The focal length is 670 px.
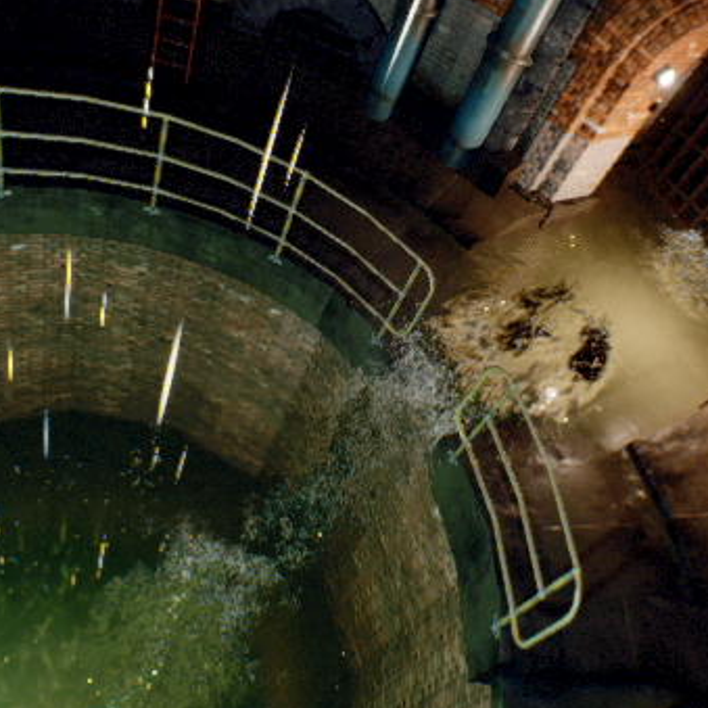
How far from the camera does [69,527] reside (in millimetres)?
14657

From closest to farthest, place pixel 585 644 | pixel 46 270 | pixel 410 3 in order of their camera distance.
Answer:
pixel 585 644 < pixel 410 3 < pixel 46 270

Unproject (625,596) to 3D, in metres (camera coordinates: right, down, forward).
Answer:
(2.41, 2.06, 6.25)

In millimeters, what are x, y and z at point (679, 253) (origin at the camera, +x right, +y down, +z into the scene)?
(5134, -1604, 10127)

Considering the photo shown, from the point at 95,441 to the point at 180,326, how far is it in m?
3.69

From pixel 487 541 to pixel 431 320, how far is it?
2429 millimetres

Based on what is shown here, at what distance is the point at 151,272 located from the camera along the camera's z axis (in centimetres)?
841

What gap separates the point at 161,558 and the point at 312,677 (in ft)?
16.6

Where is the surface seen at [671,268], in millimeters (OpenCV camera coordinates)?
(4829, -1330, 9821)

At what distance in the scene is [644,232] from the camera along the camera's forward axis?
9932mm

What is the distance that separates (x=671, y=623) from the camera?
6277 millimetres

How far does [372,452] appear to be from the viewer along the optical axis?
8.60 m

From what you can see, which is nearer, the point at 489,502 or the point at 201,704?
the point at 489,502

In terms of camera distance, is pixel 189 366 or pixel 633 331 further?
pixel 189 366

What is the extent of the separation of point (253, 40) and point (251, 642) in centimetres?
1150

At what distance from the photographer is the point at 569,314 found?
27.9 feet

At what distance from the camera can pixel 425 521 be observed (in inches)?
308

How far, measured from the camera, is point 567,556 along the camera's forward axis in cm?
629

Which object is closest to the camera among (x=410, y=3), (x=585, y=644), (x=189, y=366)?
(x=585, y=644)

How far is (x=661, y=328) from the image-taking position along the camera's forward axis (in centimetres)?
890

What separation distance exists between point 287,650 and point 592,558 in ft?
25.7

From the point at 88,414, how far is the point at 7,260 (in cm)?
382

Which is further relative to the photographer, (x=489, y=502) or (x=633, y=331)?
(x=633, y=331)
